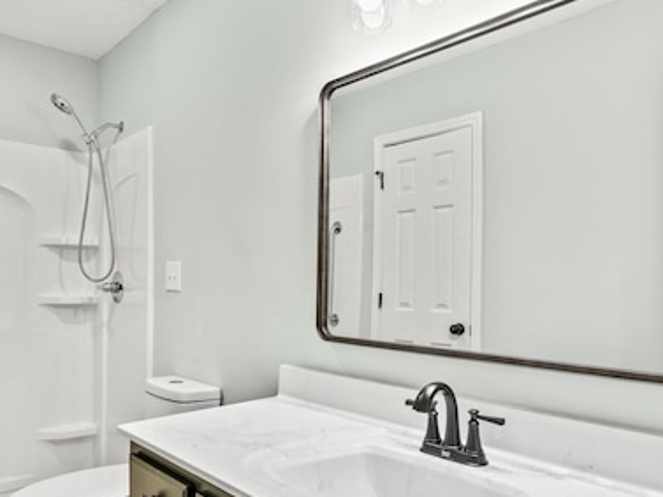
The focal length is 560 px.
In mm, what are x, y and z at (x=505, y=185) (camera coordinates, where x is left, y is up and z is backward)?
(-371, 133, -1235)

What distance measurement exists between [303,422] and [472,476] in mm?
490

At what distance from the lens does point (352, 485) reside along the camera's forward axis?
3.84 ft

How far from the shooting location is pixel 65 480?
1.98 meters

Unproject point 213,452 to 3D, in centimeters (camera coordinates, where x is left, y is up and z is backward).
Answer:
(25, -43, -115)

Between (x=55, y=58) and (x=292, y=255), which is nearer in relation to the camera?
(x=292, y=255)

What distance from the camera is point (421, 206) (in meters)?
1.40

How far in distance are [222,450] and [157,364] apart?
1336 mm

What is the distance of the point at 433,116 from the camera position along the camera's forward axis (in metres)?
1.39

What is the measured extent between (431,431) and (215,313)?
3.63ft

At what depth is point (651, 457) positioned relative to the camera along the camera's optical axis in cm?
97

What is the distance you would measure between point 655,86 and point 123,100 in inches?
94.7

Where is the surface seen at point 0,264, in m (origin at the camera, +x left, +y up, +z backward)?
(1.59, -0.08, -2.65)

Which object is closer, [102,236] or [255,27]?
[255,27]

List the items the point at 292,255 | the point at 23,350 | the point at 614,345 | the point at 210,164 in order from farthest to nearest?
the point at 23,350 → the point at 210,164 → the point at 292,255 → the point at 614,345

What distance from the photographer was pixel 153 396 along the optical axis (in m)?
2.04

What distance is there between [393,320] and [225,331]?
2.58 feet

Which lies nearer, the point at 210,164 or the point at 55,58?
the point at 210,164

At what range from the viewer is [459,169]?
1322 millimetres

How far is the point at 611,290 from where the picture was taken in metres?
1.07

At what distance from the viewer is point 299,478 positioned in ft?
3.62

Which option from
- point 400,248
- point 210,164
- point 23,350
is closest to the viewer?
point 400,248

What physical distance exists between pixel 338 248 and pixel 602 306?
722 millimetres
